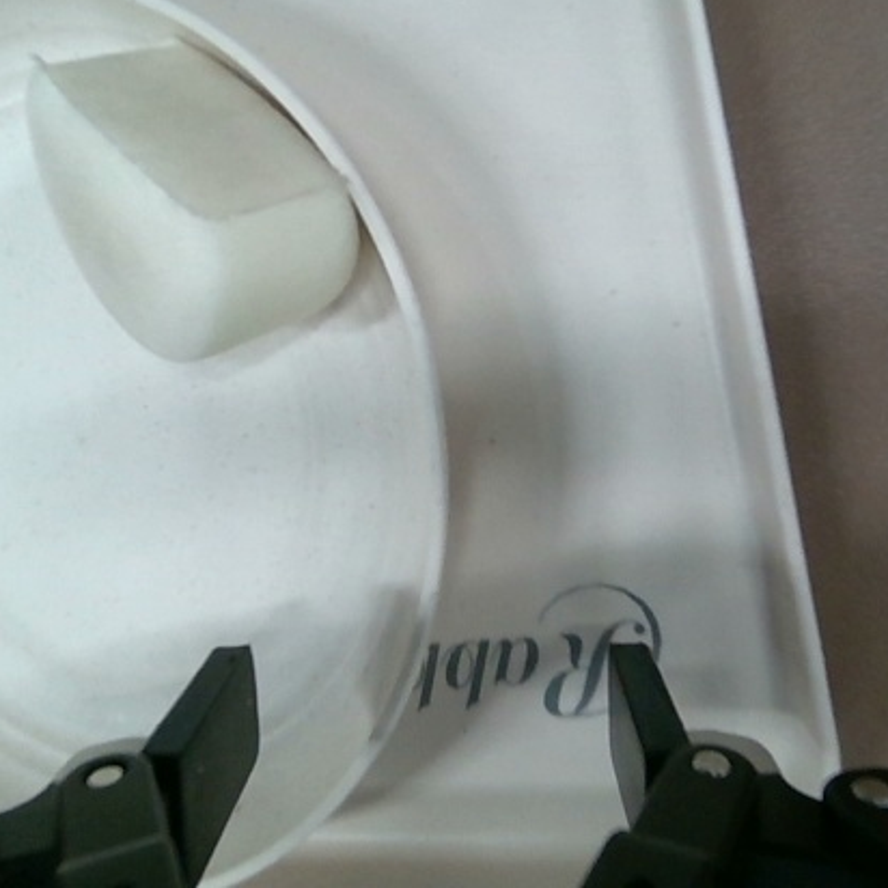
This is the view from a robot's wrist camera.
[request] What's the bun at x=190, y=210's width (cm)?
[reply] 5.1
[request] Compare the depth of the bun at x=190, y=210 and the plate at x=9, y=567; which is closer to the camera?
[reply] bun
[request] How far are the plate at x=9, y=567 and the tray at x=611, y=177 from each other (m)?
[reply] 0.182
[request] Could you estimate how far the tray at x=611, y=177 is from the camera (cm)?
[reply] 15.9
